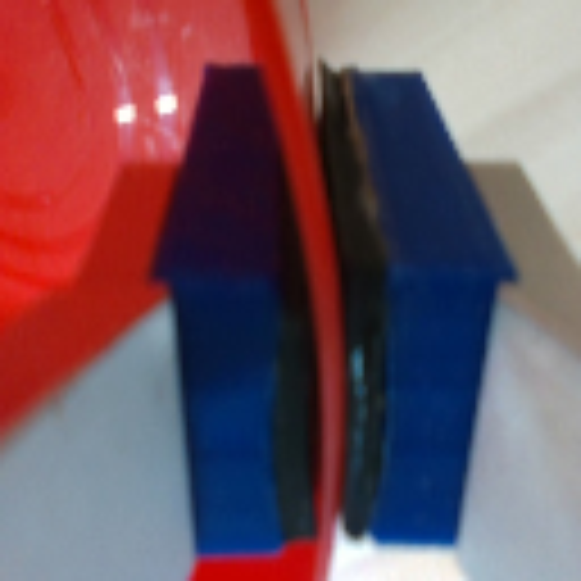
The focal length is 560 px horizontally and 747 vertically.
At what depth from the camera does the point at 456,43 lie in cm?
13.0

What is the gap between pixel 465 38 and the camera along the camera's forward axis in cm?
13.0

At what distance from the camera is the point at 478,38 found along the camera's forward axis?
0.427ft

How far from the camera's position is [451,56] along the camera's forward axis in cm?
13.1

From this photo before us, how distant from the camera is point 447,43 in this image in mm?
130

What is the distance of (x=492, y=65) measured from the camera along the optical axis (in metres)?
0.133

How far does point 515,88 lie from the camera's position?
13.6 centimetres
